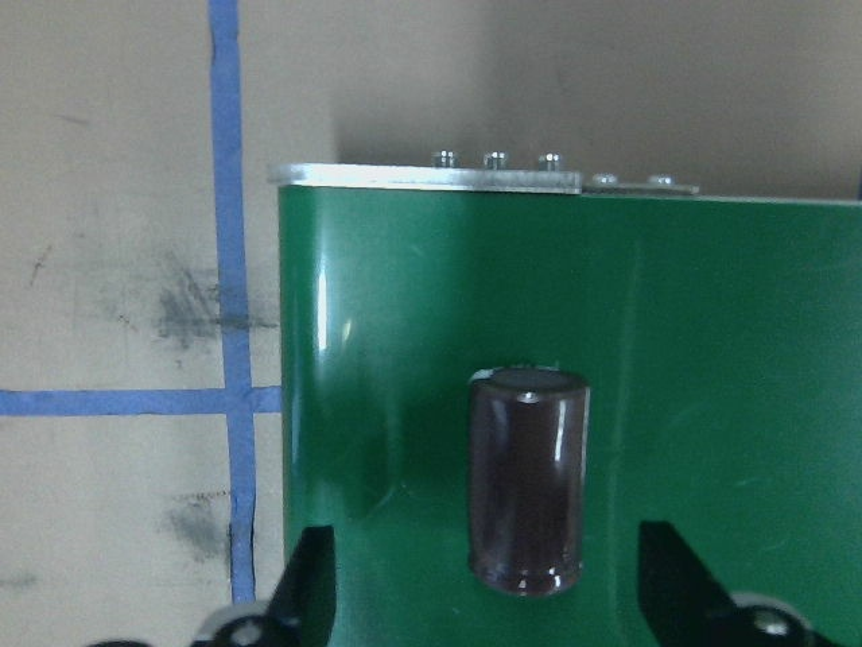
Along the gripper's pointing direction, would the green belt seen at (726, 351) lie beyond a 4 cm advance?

No.

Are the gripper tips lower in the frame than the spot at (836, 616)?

No.

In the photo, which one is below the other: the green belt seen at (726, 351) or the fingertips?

The fingertips.

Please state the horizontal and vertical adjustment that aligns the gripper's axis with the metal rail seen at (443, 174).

1.0 cm left, 9.6 cm up.

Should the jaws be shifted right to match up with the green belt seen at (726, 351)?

Yes.

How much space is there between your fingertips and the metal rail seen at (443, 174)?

9.8 cm.

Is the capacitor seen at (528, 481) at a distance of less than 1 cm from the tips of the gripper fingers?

No.

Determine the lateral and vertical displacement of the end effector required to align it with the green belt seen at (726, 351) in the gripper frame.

7.1 cm right, 4.8 cm up.

